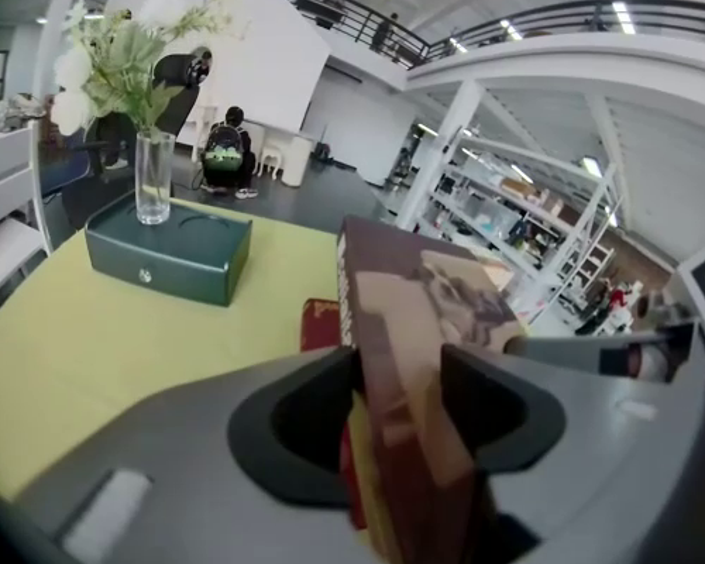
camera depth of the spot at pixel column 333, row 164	513 centimeters.
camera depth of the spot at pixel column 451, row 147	217 centimeters.
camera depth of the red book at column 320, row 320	30 centimeters.
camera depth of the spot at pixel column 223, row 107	217 centimeters.
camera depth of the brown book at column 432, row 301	13 centimeters.
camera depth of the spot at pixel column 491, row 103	213 centimeters.
